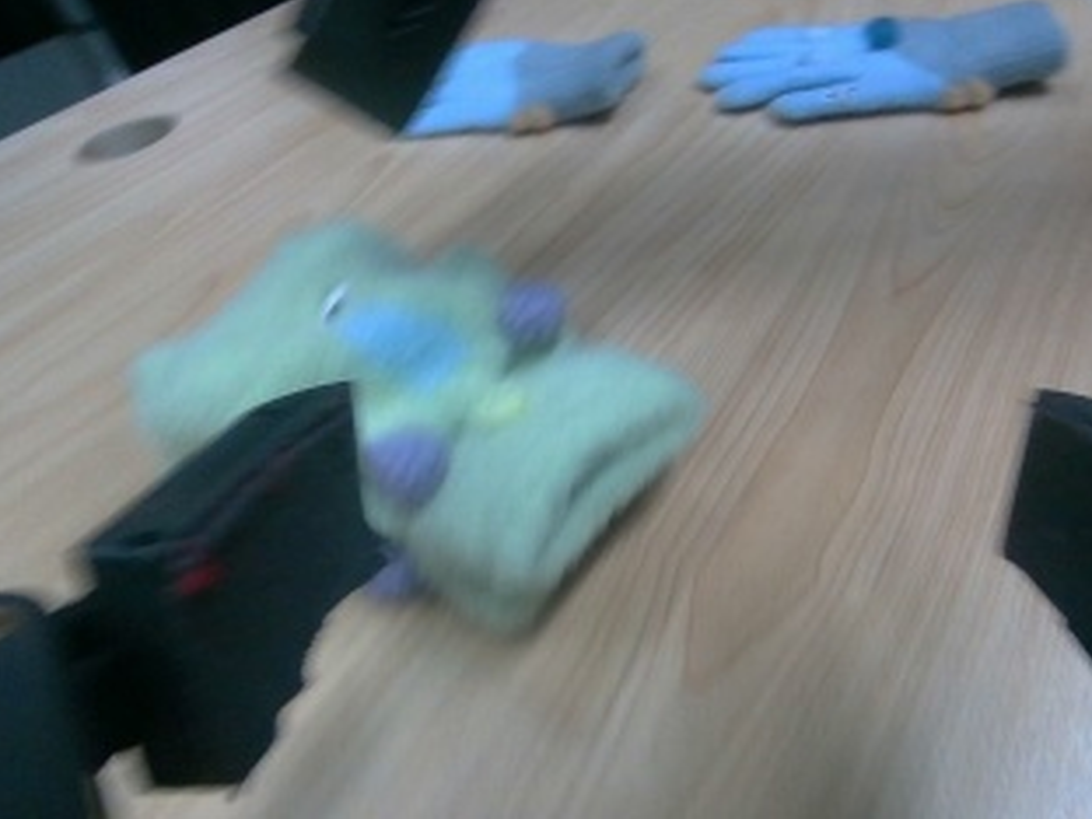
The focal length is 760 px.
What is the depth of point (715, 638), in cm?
14.9
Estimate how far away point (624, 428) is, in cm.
16.5
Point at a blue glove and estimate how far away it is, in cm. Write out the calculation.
Position in the image: (890, 64)
Edges: (701, 85), (1067, 48)
Span in the image = √((1067 - 701)² + (85 - 48)²) = 368 px
True span ≈ 13.7 cm
Distance from the camera = focal length × true span / span in the image = 760 × 13.7 / 368 = 28.3 cm
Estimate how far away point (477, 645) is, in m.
0.155
